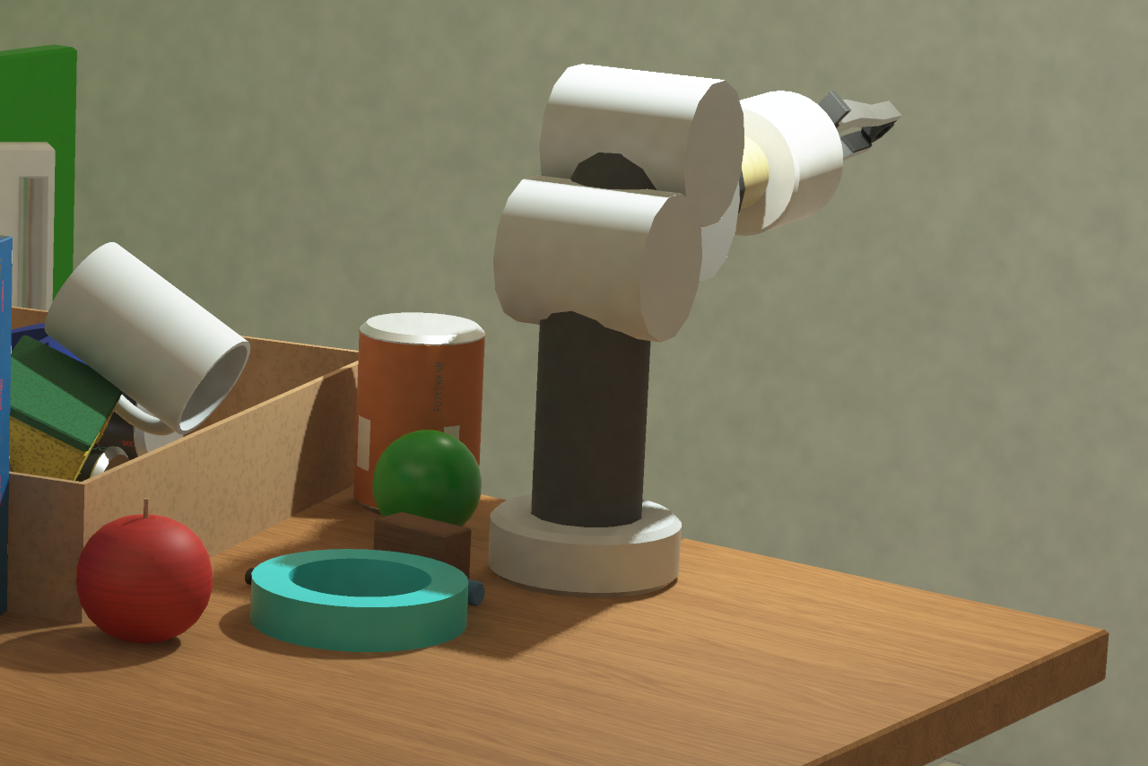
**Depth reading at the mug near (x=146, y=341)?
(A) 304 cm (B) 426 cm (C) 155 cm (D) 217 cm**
D

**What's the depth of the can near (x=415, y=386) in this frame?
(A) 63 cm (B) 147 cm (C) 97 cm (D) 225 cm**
D

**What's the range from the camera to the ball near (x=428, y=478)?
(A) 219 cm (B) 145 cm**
A

